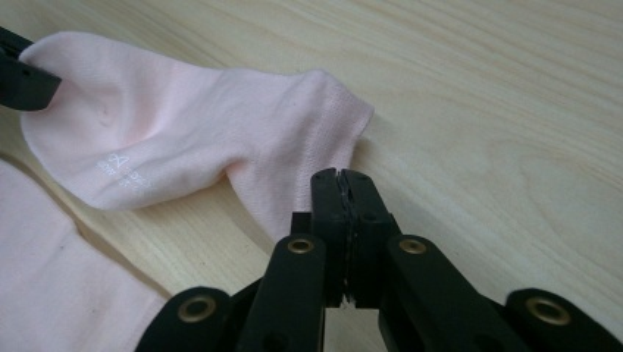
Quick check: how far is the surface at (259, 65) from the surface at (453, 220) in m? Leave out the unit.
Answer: 0.114
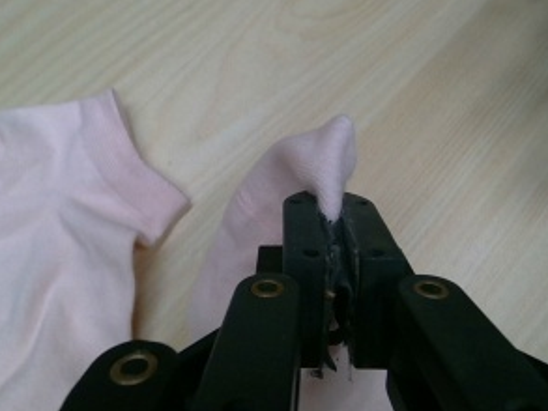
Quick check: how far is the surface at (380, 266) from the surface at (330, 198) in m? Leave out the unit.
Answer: 0.032
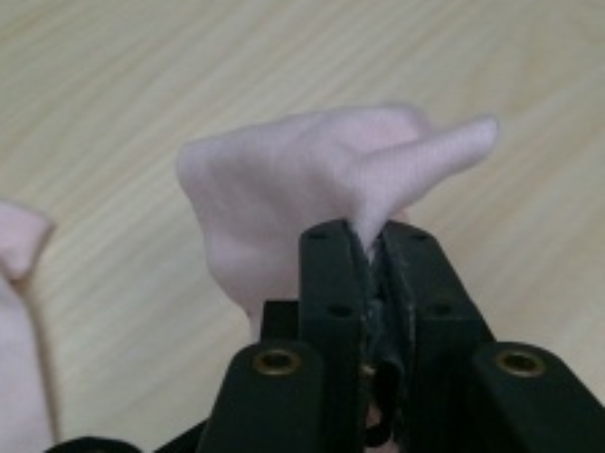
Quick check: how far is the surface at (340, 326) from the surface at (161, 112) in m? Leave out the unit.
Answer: 0.190
